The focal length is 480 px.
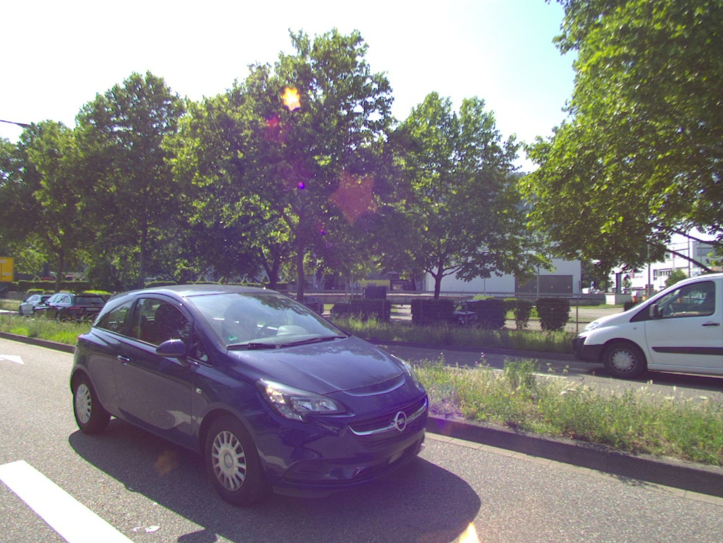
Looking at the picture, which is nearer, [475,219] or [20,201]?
[475,219]

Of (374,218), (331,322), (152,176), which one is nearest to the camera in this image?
(331,322)

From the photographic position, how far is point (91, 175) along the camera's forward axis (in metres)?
25.8

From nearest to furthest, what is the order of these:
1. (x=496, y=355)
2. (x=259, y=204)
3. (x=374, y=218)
1. (x=496, y=355)
2. (x=374, y=218)
3. (x=259, y=204)

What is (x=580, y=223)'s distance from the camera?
19.4 metres

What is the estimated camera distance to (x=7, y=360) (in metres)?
9.81

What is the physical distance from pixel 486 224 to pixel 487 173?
10.9 feet

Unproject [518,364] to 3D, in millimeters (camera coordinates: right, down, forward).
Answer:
(3455, 1991, 10722)

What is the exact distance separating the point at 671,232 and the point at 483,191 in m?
9.76

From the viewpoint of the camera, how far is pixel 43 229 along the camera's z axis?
35.4m

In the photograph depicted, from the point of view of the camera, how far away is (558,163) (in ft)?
47.1

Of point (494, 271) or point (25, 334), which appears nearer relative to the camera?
point (25, 334)

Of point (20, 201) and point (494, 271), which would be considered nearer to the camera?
point (494, 271)

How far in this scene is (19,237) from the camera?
113 feet

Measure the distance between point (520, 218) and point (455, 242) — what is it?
10.7 feet

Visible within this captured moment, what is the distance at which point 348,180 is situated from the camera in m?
18.1

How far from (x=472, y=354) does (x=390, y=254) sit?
19498mm

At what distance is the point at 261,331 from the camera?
4997mm

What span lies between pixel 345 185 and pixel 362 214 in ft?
4.11

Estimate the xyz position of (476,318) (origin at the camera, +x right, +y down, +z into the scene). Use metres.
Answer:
(5.49, 2.18, 23.11)

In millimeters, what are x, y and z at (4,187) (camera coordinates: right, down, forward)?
(-29680, -6812, 38664)

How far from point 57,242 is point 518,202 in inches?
1458

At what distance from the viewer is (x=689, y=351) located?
26.9 ft
